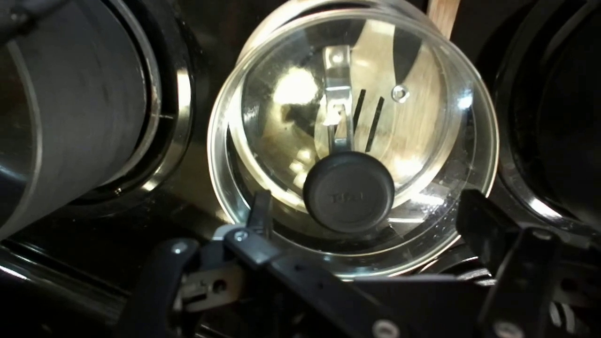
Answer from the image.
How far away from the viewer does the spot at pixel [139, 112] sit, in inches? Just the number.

10.1

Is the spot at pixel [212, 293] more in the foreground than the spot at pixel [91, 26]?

yes

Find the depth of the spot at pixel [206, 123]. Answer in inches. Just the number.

11.2

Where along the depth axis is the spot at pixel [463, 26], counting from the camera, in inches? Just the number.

9.9

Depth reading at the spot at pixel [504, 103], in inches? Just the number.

10.5

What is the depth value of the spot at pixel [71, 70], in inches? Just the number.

7.1

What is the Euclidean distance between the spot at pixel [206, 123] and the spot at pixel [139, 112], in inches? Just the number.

2.0

